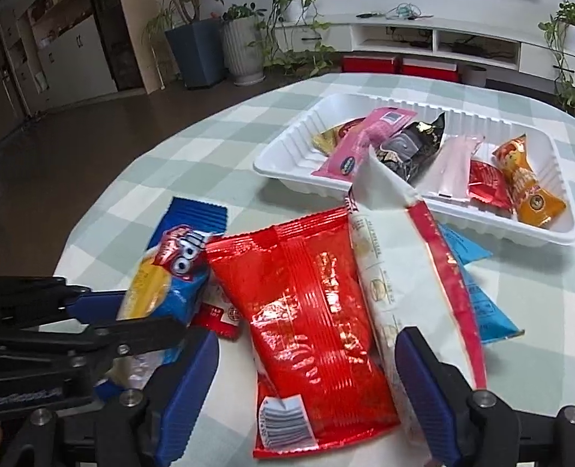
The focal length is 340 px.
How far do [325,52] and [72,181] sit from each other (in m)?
1.75

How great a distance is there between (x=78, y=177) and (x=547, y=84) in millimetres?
2913

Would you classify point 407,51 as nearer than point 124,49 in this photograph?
Yes

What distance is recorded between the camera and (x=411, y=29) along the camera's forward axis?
1709mm

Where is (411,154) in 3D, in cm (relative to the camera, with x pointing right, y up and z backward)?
(10.2, 6.7, -25.8)

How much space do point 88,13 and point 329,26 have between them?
8.559ft

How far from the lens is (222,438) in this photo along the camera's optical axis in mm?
144

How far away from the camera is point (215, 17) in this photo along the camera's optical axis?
6.701 ft

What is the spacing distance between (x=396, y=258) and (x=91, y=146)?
251.3cm

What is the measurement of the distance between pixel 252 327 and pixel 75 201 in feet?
5.89

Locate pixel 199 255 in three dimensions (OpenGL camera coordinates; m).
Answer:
(-0.047, -0.011, -0.172)

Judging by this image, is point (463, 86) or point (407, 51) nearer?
point (463, 86)

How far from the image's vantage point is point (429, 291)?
133 mm

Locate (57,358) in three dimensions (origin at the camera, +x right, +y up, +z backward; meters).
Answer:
(-0.093, -0.049, -0.104)

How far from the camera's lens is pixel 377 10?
1.75 meters

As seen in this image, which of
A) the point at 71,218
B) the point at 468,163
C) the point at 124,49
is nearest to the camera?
the point at 468,163

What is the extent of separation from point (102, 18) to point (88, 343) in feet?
11.60

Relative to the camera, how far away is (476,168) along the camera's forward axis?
0.848ft

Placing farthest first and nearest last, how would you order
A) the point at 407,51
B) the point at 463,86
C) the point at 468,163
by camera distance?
the point at 407,51 → the point at 463,86 → the point at 468,163

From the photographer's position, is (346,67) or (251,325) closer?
(251,325)

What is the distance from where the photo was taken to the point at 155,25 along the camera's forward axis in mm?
2303

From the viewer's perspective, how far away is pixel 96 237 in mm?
304

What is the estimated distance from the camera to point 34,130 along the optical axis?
3.27m
